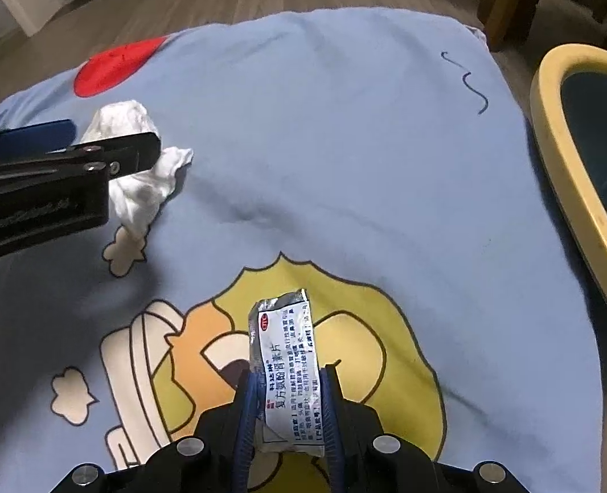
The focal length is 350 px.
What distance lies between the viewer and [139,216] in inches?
6.51

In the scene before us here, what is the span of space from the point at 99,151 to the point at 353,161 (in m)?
0.11

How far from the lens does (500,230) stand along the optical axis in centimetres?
13.6

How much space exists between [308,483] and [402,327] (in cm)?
6.8

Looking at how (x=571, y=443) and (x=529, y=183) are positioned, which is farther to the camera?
(x=529, y=183)

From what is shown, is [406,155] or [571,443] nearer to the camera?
[571,443]

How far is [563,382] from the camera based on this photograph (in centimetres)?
10.5

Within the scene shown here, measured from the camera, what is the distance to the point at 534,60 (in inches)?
21.74

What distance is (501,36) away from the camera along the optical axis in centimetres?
53.0

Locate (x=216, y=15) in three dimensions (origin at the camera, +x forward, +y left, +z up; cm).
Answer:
(71.1, 20.3, 57.8)

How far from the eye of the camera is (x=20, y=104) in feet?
0.76

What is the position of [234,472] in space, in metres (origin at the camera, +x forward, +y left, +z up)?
(0.066, 0.015, -0.051)

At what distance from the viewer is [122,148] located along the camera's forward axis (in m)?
0.13

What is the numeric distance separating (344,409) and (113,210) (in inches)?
6.25

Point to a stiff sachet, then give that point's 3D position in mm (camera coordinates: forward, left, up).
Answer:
(287, 368), at (113, 5, -41)

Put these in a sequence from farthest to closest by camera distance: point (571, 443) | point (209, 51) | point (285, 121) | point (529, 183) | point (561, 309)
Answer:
point (209, 51) → point (285, 121) → point (529, 183) → point (561, 309) → point (571, 443)

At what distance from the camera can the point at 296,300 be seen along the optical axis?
0.12 meters

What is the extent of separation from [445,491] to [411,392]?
0.181 ft
